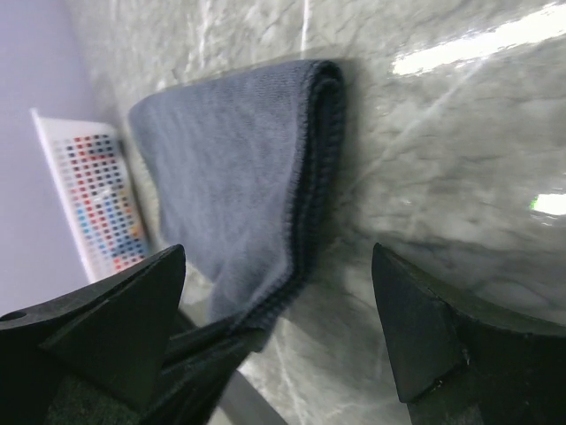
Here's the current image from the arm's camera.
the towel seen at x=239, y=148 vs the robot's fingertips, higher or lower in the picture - higher
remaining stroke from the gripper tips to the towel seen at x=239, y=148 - 3.1 inches
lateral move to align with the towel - 1.0 inches left
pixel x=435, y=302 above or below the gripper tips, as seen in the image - below
